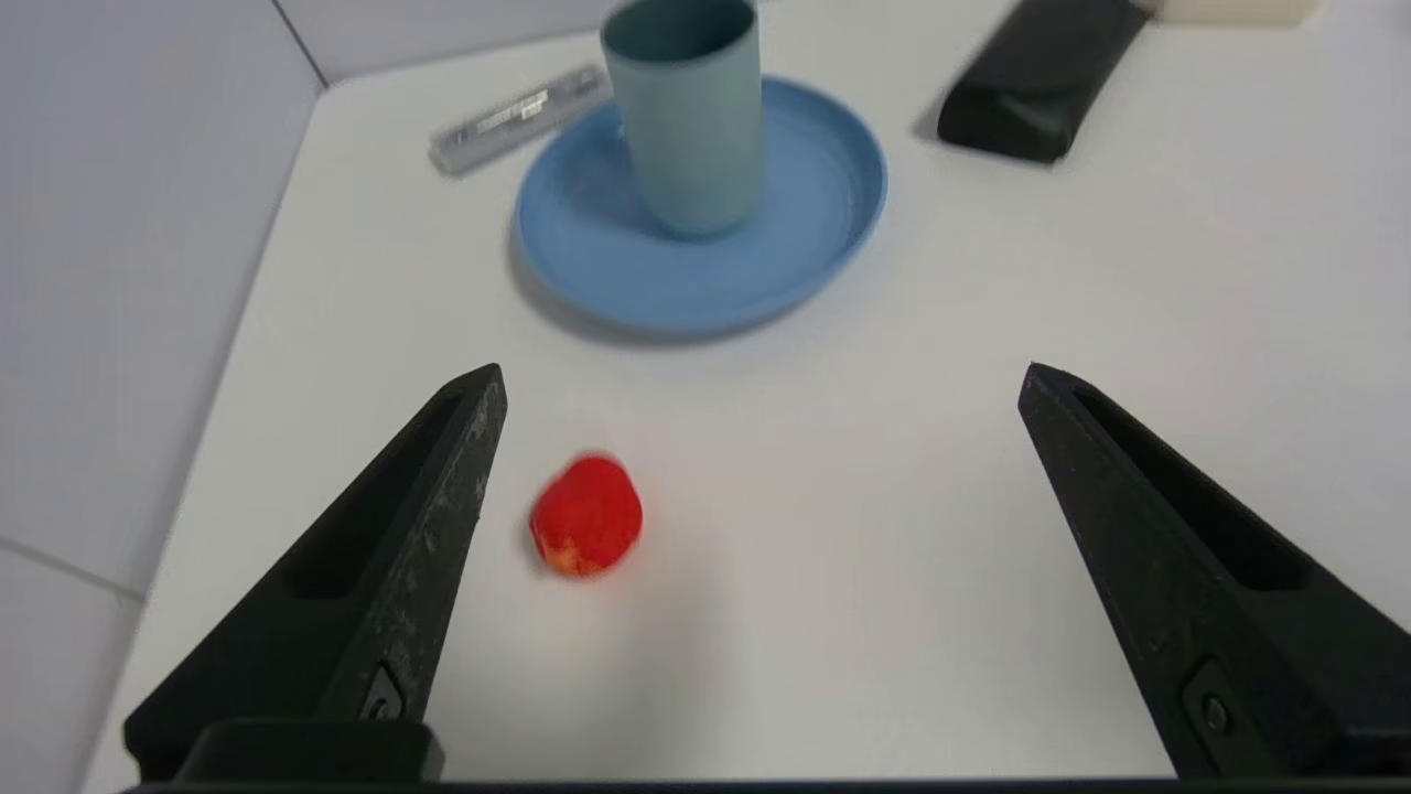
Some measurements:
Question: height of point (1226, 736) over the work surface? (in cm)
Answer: Its height is 18.5 centimeters.

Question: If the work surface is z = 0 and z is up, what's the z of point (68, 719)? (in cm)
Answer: Its height is 0.0 centimeters.

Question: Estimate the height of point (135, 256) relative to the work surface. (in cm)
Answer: It's 6.5 centimeters up.

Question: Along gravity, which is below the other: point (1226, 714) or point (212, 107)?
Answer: Point (212, 107) is lower.

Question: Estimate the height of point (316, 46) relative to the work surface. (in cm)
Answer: Its height is 2.6 centimeters.

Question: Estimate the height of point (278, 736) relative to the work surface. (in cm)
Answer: It's 21.6 centimeters up.

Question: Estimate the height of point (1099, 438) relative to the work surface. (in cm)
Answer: It's 18.2 centimeters up.

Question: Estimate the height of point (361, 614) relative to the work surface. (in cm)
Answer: Its height is 20.9 centimeters.

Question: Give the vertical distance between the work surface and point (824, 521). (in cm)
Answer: Its height is 0.0 centimeters.

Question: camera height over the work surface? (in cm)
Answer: It's 27.5 centimeters up.

